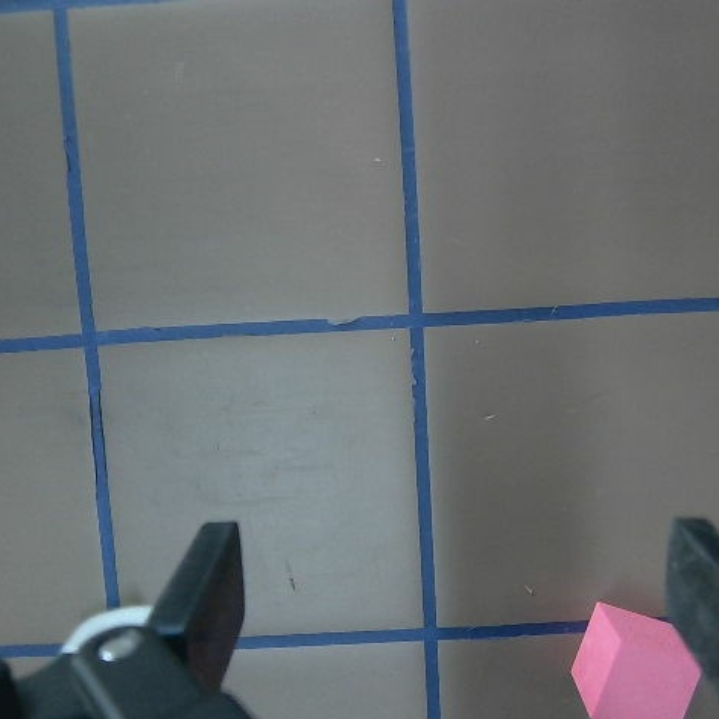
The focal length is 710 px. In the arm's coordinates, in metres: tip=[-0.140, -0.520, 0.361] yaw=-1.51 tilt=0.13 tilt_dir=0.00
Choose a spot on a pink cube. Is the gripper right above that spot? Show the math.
Pink cube: pixel (636, 672)
Going straight down, the gripper lands at: (427, 379)
Gap right in the image: about 0.132 m
Gap up in the image: about -0.186 m
Image right, in the arm's axes = (cos(yaw), sin(yaw)) = (cos(-1.51), sin(-1.51)) = (0.061, -0.998)
Image up, in the arm's axes = (-sin(yaw), cos(yaw)) = (0.998, 0.061)
Move = gap right * image right + gap up * image up = 0.132 * (0.061, -0.998) + (-0.186) * (0.998, 0.061) = (-0.178, -0.143) m
Target = tip + move = (-0.140, -0.520) + (-0.178, -0.143) = (-0.318, -0.663) m
Distance to move = sqrt((-0.178)^2 + (-0.143)^2) = 0.228 m
Lined up (within 0.02 m)? 0.228 >= 0.02, so no
